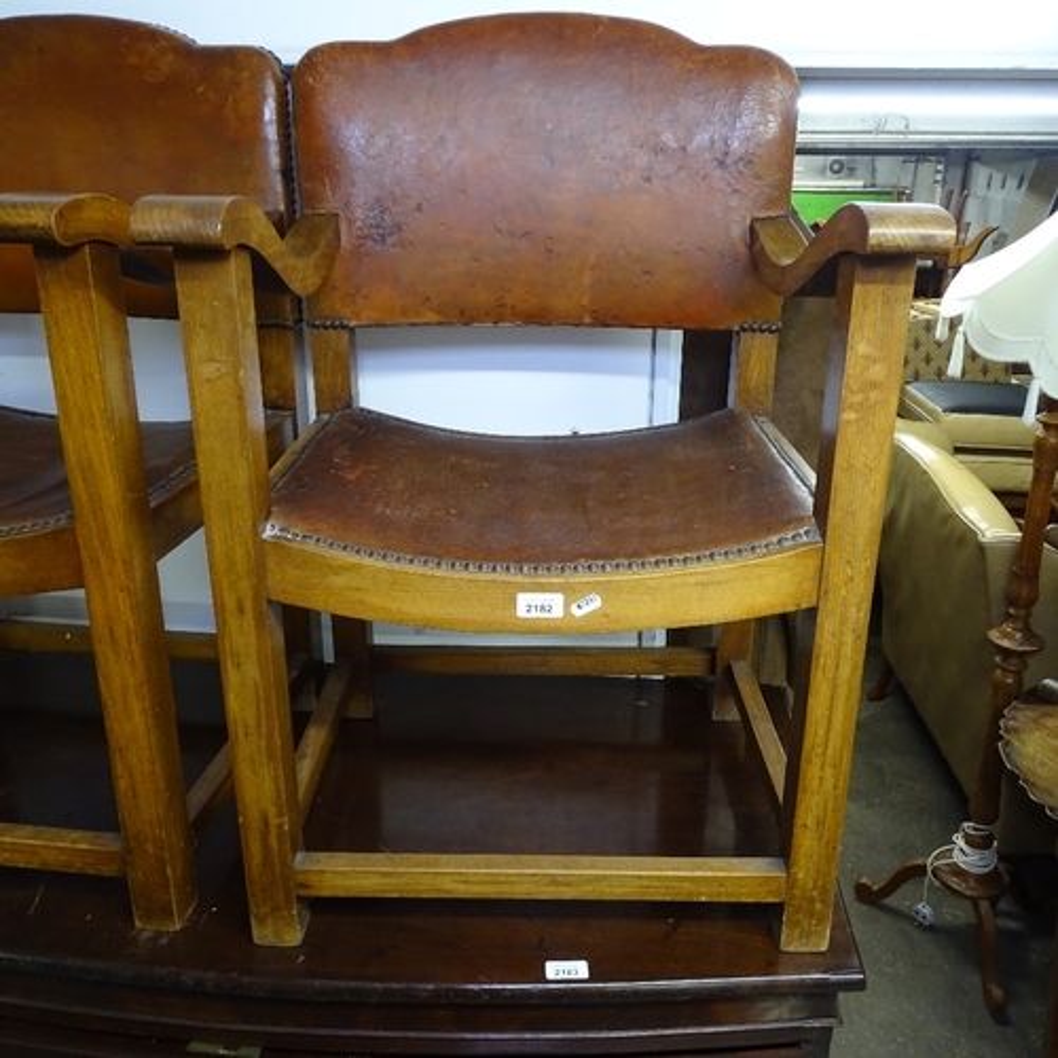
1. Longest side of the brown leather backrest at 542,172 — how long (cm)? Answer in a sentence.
The overall length of the brown leather backrest at 542,172 works out to 51 cm.
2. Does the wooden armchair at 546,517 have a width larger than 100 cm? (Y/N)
N
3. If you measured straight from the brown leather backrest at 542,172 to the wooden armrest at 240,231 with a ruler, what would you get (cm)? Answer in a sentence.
Taking depth into account, the brown leather backrest at 542,172 and the wooden armrest at 240,231 are 46 cm apart.
